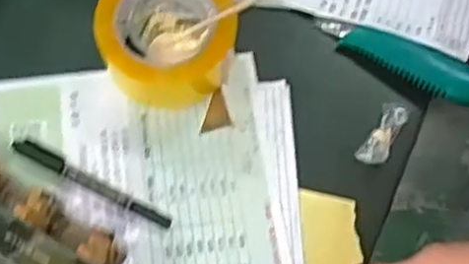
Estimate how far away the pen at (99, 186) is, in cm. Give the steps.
Edge pixels: (14, 141), (171, 225)
Physical size across the view ≈ 13.9 cm
Apparent size = √((171 − 14)² + (225 − 141)²) = 178 px
Focal length ≈ 700 px
Depth = focal length × physical size ÷ apparent size = 700 × 13.9 ÷ 178 = 54.7 cm
